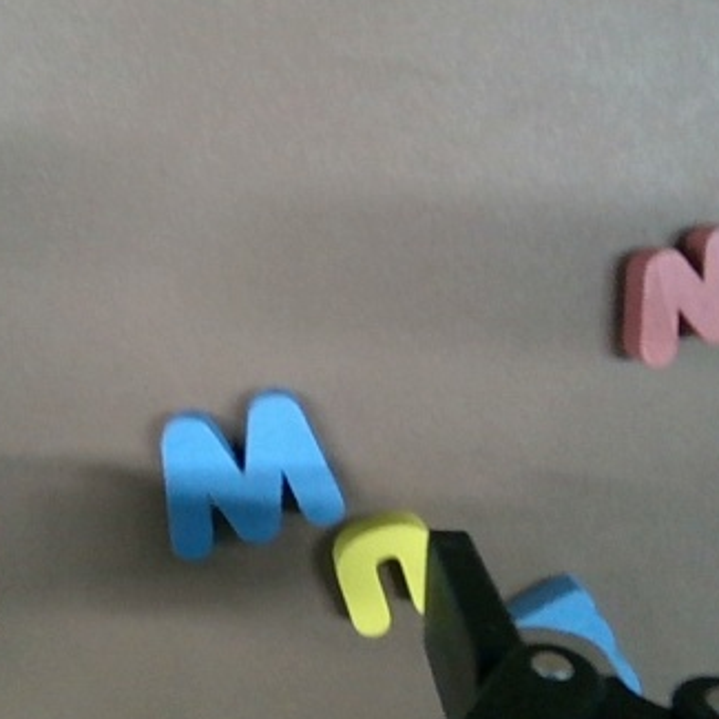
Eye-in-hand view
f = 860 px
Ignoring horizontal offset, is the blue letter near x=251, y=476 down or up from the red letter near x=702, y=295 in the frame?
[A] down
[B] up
A

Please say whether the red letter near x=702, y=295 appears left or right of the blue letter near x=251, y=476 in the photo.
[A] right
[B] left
A

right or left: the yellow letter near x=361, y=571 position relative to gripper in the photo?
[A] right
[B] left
A

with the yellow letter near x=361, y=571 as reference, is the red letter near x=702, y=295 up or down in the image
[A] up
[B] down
A

